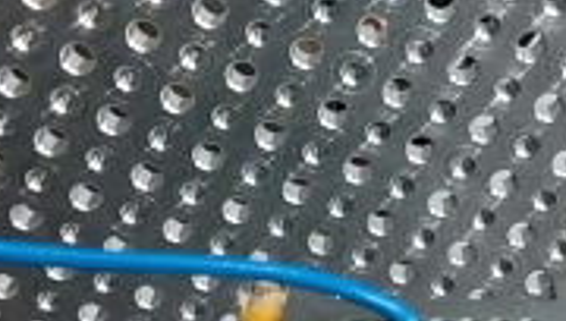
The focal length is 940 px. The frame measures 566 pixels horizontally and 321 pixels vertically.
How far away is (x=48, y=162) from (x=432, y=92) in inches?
4.54

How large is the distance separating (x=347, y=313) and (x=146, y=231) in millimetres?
189

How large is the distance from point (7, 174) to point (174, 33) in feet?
0.23

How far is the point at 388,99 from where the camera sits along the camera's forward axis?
27.4cm

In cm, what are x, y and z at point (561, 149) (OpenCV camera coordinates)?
(8.3, -0.4, 27.6)

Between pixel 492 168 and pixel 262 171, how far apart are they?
0.07m

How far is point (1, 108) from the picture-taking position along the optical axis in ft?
0.94

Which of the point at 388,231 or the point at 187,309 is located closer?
the point at 388,231

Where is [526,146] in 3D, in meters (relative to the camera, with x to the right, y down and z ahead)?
(0.073, -0.005, 0.280)

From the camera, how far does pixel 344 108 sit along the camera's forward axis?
0.28 m

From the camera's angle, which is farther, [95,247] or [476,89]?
[95,247]

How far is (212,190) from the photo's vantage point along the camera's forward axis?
0.29m

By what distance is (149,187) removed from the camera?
296mm

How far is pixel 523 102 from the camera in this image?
270mm

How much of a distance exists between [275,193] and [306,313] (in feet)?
0.56

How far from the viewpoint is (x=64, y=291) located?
0.32 m

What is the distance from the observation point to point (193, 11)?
0.27m

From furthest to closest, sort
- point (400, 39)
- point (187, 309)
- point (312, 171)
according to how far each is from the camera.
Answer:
point (187, 309) > point (312, 171) > point (400, 39)

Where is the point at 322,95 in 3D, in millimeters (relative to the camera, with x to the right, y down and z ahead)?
(11, -19, 275)

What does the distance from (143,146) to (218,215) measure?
0.03 meters

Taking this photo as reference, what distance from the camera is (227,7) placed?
26.5 cm

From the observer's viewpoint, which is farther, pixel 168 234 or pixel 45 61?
pixel 168 234

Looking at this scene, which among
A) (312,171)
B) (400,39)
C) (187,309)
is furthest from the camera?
(187,309)
